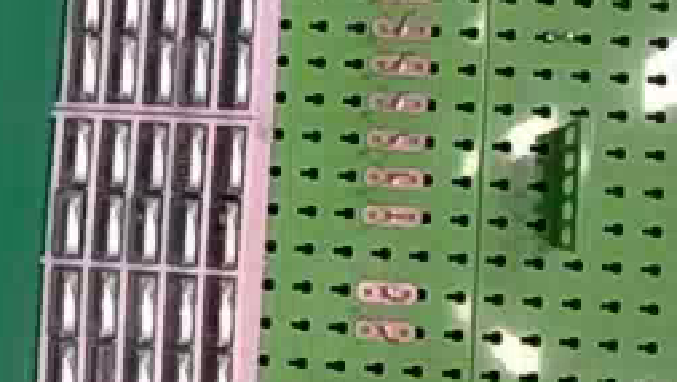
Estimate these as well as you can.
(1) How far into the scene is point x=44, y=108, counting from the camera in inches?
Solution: approx. 23.6 inches
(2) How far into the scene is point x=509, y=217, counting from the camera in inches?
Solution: approx. 29.9 inches
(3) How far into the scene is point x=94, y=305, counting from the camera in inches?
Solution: approx. 23.8 inches
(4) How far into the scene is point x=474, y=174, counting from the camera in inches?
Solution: approx. 30.0 inches
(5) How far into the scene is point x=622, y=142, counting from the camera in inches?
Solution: approx. 30.0 inches
